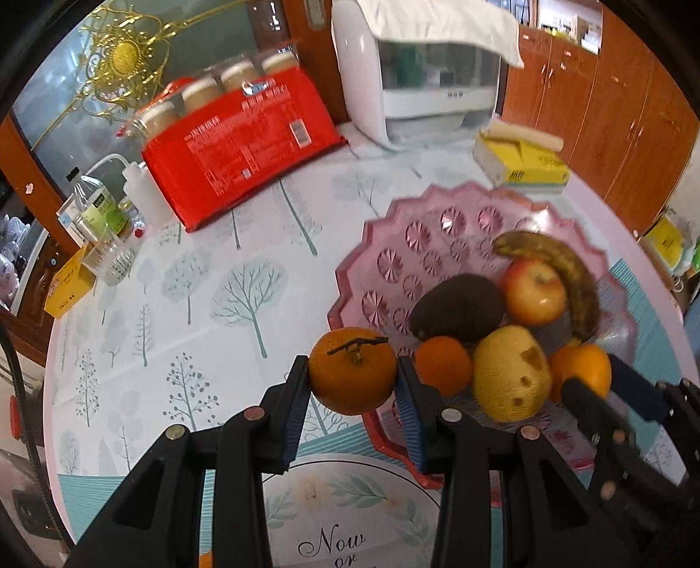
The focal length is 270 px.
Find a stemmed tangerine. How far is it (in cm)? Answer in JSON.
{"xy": [352, 370], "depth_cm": 10.0}
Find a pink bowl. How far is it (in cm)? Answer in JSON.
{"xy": [385, 245], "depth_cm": 22.5}
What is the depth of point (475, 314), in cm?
18.7
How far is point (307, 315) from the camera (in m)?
0.263
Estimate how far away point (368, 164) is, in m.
0.379
